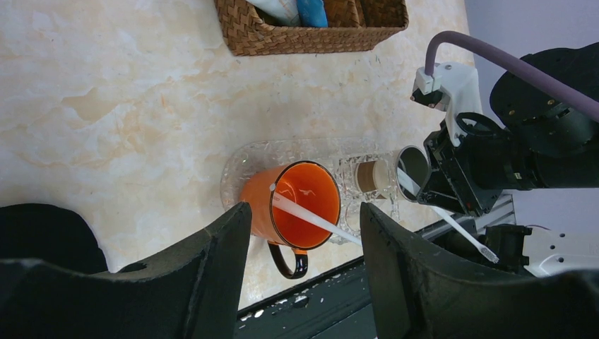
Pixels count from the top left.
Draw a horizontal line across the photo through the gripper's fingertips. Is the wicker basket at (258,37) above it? yes
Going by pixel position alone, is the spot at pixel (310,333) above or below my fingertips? below
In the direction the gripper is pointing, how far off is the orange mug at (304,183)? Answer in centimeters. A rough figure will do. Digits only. 13
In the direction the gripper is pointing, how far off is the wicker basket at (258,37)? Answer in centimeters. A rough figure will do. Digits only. 23
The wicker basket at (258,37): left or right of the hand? left
